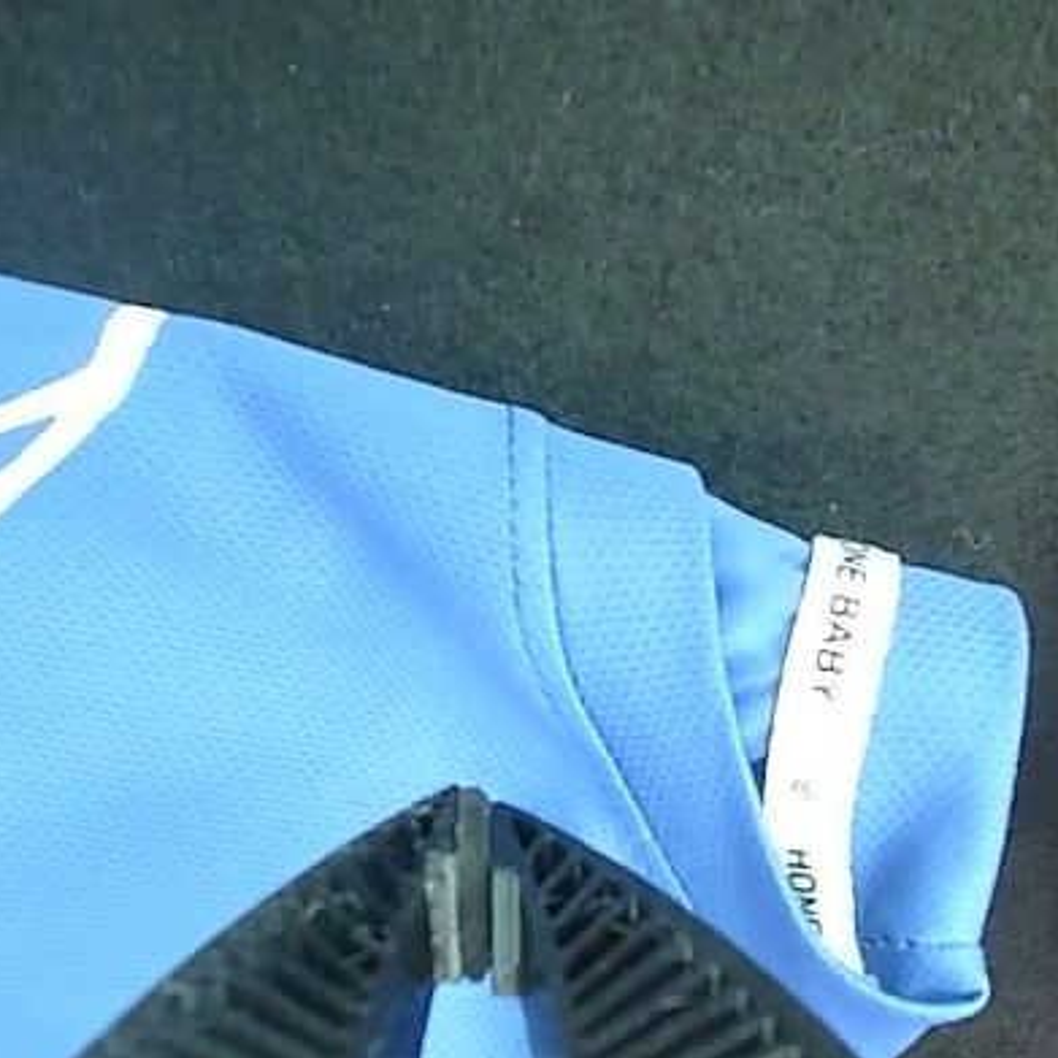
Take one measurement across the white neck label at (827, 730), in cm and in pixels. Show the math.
Physical size: about 4.7 cm
Edges: (809, 930), (846, 539)
Apparent size = sqrt((846 - 809)^2 + (930 - 539)^2) = 393 px
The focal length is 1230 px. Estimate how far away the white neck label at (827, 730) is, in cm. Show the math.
Depth = focal length * physical size / apparent size = 1230 * 4.7 / 393 = 14.7 cm
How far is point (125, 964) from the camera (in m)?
0.169
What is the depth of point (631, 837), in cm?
15.1
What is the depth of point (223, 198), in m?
0.159
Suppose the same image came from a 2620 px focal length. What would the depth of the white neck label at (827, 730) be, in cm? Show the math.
Depth = focal length * physical size / apparent size = 2620 * 4.7 / 393 = 31.3 cm
